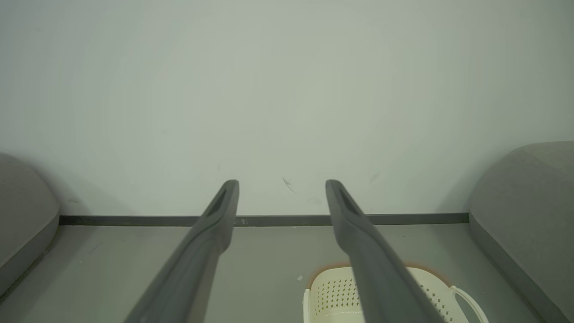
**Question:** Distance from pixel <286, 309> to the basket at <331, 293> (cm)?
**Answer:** 11.4 centimetres

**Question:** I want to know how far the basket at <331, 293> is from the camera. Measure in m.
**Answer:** 0.454 metres

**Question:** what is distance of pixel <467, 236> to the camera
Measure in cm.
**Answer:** 65.0 centimetres

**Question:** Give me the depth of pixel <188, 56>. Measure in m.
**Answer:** 0.474 metres

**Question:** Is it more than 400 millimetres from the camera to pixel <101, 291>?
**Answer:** Yes

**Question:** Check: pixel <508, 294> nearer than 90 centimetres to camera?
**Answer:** Yes

